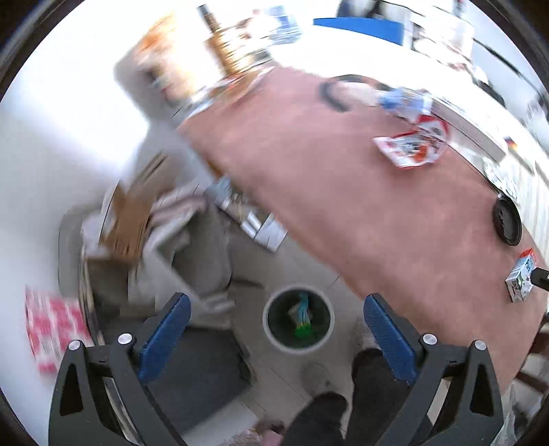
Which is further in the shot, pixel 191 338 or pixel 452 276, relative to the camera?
pixel 191 338

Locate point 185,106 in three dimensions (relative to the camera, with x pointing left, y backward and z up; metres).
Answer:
(0.244, -0.454, 0.339)

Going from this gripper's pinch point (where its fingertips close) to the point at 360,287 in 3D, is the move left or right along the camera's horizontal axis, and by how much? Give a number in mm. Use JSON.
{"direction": "right", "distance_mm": 114}

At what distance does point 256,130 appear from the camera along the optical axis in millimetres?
372

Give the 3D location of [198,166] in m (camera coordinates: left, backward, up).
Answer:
(0.300, -0.753, 0.258)

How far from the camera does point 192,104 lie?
0.444 meters

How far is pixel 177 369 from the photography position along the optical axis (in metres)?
0.507

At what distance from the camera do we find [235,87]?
0.433m

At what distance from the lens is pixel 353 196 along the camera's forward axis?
284 mm

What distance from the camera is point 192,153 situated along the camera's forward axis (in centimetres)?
80.4

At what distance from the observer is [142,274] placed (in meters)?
0.562

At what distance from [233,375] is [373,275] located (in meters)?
0.786

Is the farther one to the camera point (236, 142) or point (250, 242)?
point (250, 242)

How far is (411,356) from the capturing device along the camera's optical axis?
57mm

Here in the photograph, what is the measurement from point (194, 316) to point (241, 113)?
0.628m

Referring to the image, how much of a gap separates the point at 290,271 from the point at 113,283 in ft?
2.495

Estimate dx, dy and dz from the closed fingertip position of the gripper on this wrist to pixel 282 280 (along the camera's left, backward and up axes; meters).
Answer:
(-0.033, -0.855, -0.194)

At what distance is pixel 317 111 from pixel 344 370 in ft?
3.240

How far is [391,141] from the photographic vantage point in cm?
29.0

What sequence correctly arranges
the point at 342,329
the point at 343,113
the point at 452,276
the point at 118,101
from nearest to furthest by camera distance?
the point at 452,276
the point at 343,113
the point at 118,101
the point at 342,329

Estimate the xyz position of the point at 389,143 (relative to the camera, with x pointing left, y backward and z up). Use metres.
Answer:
(-0.187, -0.289, 0.147)

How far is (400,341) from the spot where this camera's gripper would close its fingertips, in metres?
0.082

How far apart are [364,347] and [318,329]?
0.301 meters

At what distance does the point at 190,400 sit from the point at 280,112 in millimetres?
809

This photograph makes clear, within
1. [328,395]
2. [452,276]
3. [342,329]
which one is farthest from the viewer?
[342,329]

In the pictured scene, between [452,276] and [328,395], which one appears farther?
[328,395]

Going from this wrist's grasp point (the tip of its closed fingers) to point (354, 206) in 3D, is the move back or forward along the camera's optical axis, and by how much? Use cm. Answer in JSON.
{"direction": "forward", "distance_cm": 14.8}
